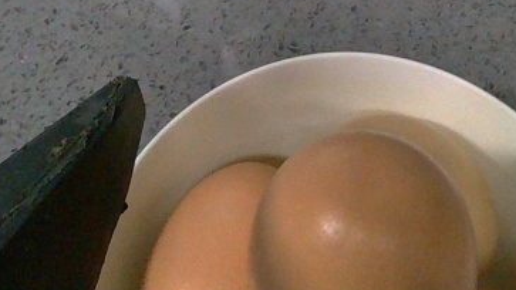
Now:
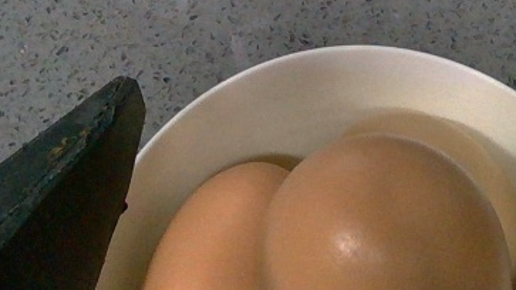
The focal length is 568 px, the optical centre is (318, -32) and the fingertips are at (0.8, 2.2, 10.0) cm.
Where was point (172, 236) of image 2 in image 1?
[169, 234]
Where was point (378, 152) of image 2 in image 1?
[359, 146]
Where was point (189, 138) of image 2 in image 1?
[183, 142]
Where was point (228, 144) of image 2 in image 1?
[220, 147]
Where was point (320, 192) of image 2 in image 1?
[306, 181]
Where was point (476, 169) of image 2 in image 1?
[452, 165]
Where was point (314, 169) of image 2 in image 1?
[301, 162]
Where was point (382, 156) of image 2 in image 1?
[362, 148]
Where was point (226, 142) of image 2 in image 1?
[218, 145]
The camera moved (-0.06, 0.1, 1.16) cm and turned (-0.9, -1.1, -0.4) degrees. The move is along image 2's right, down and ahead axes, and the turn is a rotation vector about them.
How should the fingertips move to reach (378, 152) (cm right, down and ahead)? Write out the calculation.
Match in image 1: (359, 146)
Lens distortion: small
With the camera's turn undone = (359, 146) rotated by (0.9, 1.1, 0.4) degrees = (369, 137)
Parallax in y = 137 - 152 = -15 px
Pixels from centre = 137 - (-32) = 169 px
Depth = (focal length * move down - pixels from centre * move ahead) / parallax = (568 * 0.1 - 169 * 1.16) / (-15) = (56.8 - 196.04) / (-15) = -139.24 / (-15) = 9.3 cm
Right of the camera = (x - centre x) * depth / focal length = (378 - 318) * 9.3 / 568 = 1.0 cm
Down from the camera = (y - centre y) * depth / focal length = (152 - (-32)) * 9.3 / 568 = 3.0 cm
From the fingertips = (right, down, depth) - fingertips = (1.0, 3.0, 9.3) - (0.8, 2.2, 10.0) = (0.2, 0.8, -0.7) cm
Between the fingers? yes
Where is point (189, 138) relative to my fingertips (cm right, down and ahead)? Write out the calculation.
Match in image 1: (183, 142)
Lens distortion: small
With the camera's turn undone = (183, 142) rotated by (0.9, 1.1, 0.4) degrees = (194, 131)
Parallax in y = 131 - 138 = -7 px, too small to triangulate
Depth: about 13.3 cm
Right of the camera = (x - centre x) * depth / focal length = (189 - 318) * 13.3 / 568 = -3.0 cm
Down from the camera = (y - centre y) * depth / focal length = (138 - (-32)) * 13.3 / 568 = 4.0 cm
From the fingertips = (right, down, depth) - fingertips = (-3.0, 4.0, 13.3) - (0.8, 2.2, 10.0) = (-3.8, 1.8, 3.3) cm
Between the fingers? no
